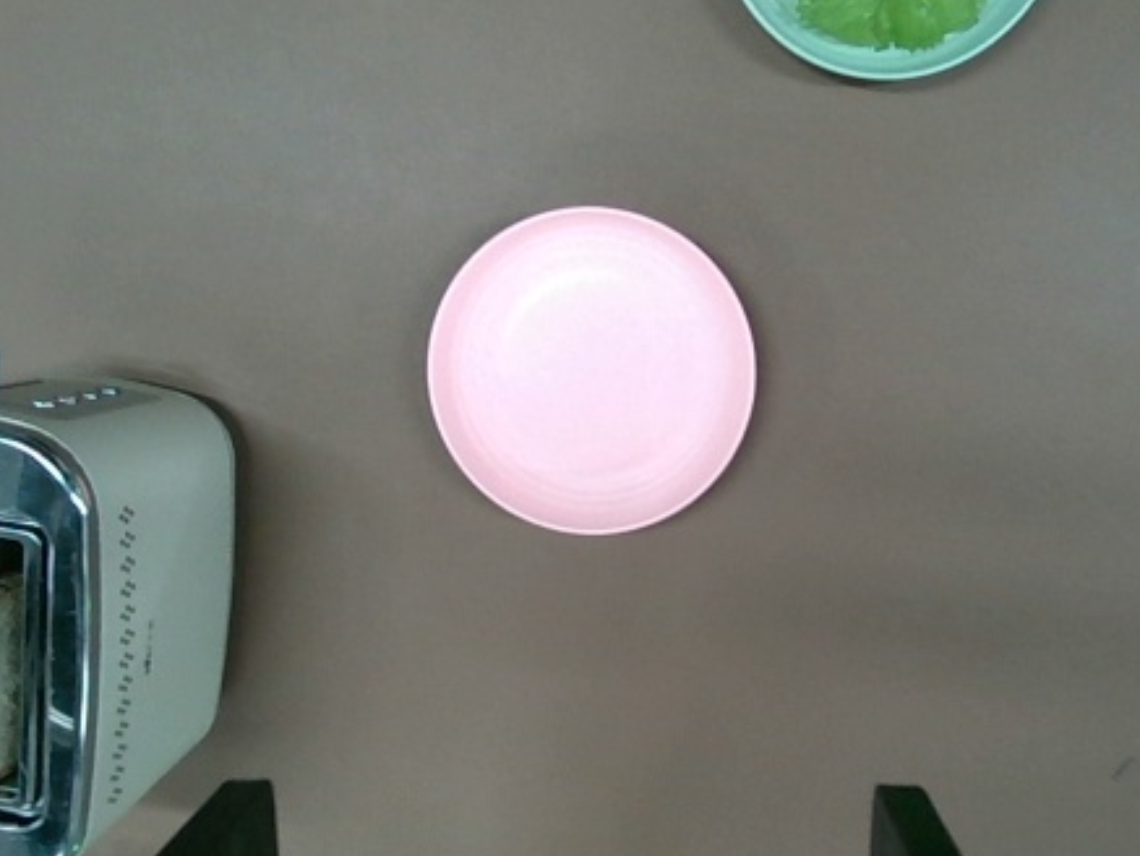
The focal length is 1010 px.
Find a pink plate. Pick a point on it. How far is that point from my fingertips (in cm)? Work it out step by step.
Where the fingertips would meet: pixel (573, 845), depth ≈ 16.4 cm
Pink plate: pixel (596, 371), depth ≈ 63.2 cm
Ahead = object depth − fingertip depth = 63.2 − 16.4 = 46.8 cm
Right of the fingertips ≈ -1.5 cm
Down from the fingertips ≈ -11.9 cm
Straight-line distance = √(ahead² + right² + down²) = √(46.8² + (-1.5)² + (-11.9)²) = 48.3 cm
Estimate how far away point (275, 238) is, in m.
0.63
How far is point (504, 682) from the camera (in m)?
0.67
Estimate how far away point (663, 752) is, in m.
0.68
